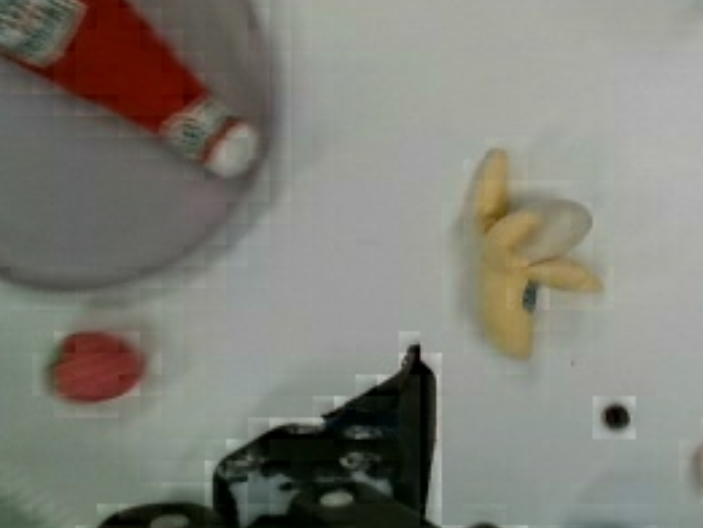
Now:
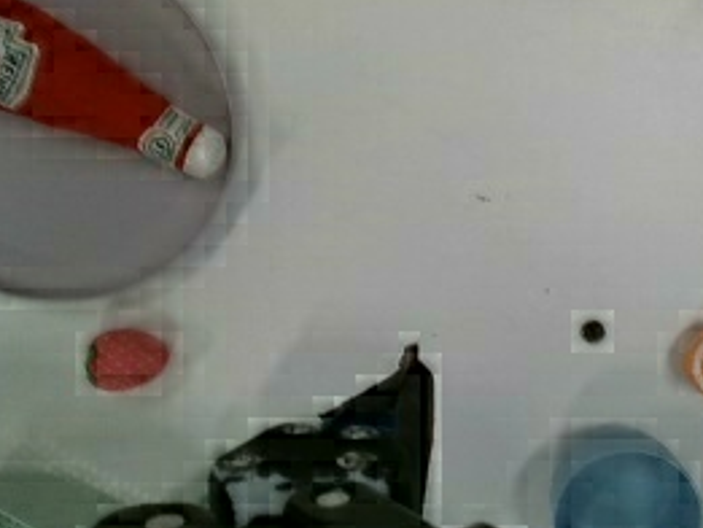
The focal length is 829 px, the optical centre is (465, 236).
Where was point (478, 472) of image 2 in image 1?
hidden
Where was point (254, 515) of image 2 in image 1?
on the gripper
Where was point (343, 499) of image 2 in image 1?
on the gripper
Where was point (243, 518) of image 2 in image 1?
on the gripper
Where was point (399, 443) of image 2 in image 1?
on the gripper
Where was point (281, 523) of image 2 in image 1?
on the gripper
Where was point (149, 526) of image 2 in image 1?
on the gripper
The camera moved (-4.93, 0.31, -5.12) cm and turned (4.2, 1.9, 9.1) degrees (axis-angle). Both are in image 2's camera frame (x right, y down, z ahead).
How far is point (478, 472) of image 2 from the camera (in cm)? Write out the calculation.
Match in image 1: hidden, so can't triangulate
Depth by eye ≈ 47.2 cm
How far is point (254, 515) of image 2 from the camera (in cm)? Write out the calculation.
Match in image 1: it moves with the camera, so can't triangulate
Depth by eye ≈ 10.2 cm
